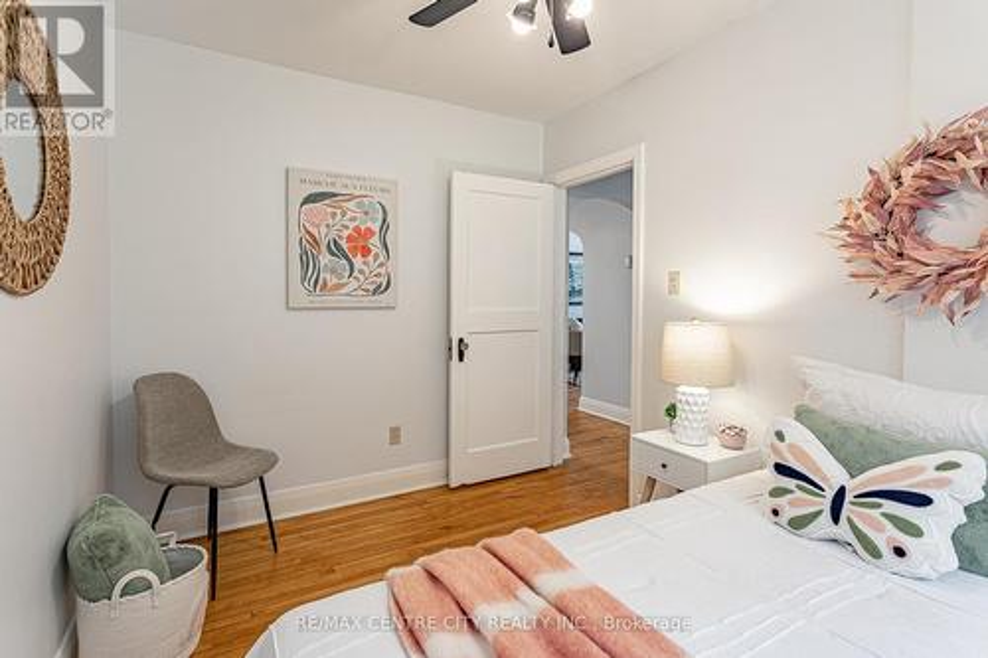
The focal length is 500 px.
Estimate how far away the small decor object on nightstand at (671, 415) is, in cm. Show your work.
Edge pixels: (673, 401), (673, 434)
True span: about 15.5 cm
Apparent span = 434 - 401 = 33 px
Depth = focal length * true span / apparent span = 500 * 15.5 / 33 = 234.8 cm
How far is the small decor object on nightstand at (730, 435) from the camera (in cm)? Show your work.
Edge pixels: (718, 437), (747, 437)
True span: about 13.0 cm
Apparent span = 747 - 718 = 29 px
Depth = focal length * true span / apparent span = 500 * 13.0 / 29 = 224.1 cm
